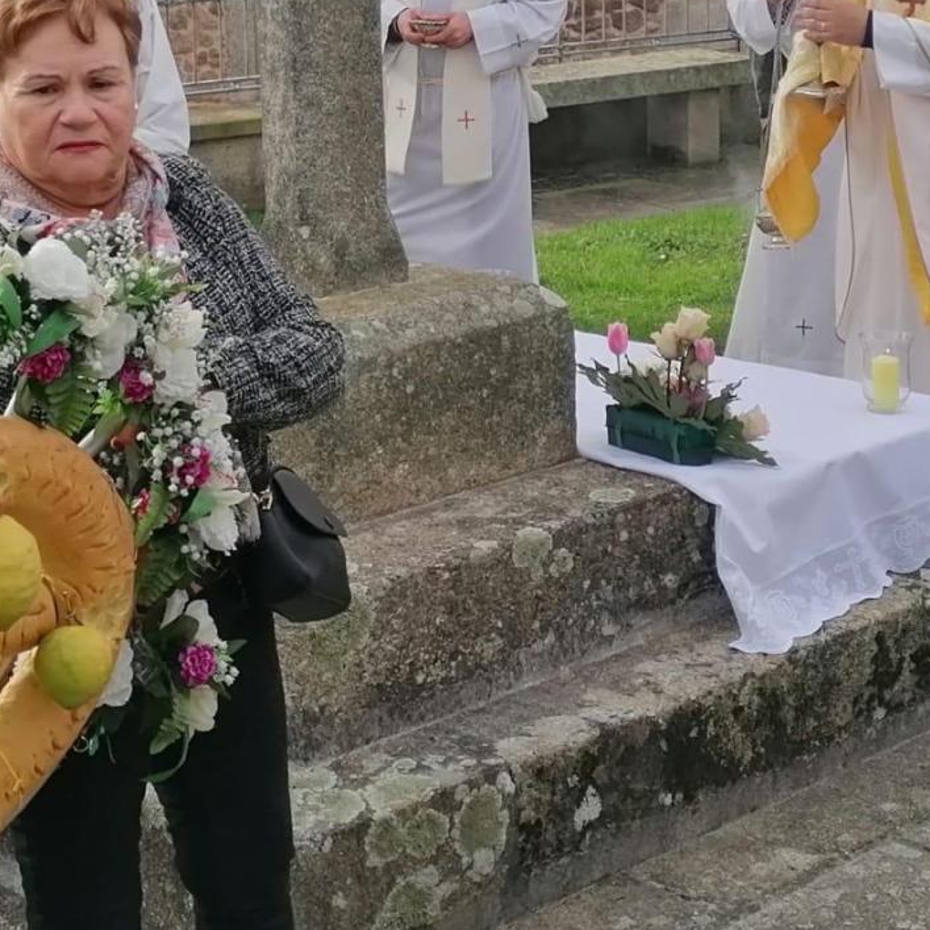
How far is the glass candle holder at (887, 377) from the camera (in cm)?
494.5
